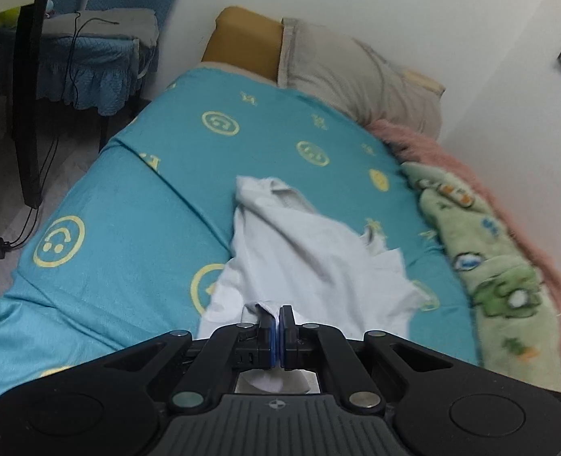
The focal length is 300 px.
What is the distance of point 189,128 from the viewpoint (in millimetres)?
487

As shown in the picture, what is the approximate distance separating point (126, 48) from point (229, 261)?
2.347 feet

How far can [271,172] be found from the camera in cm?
50.0

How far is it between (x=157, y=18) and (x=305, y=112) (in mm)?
704

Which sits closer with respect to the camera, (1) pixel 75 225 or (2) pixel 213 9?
(1) pixel 75 225

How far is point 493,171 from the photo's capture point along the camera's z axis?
948 mm

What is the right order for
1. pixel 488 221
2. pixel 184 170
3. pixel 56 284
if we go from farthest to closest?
1. pixel 488 221
2. pixel 184 170
3. pixel 56 284

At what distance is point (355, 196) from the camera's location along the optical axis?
58.3cm

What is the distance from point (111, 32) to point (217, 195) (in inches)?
26.97

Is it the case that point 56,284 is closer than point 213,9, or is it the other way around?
point 56,284

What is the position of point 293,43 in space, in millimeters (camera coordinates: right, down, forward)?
(41, -594, 842)

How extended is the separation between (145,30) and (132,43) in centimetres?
14.9

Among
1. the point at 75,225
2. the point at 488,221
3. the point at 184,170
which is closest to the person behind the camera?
the point at 75,225

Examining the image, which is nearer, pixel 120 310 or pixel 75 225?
pixel 120 310

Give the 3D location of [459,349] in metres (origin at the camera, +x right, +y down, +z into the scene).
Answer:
(0.318, 0.212, 0.434)

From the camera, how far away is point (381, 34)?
941 millimetres

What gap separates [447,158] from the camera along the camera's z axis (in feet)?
2.519

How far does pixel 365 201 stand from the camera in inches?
23.41

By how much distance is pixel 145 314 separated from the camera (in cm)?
24.5

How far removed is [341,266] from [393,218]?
36.0cm

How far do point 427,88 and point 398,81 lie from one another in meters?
0.177

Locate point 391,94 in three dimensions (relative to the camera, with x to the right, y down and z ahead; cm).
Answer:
(38.0, -46.2, 91.8)

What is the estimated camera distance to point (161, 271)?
28.6 cm
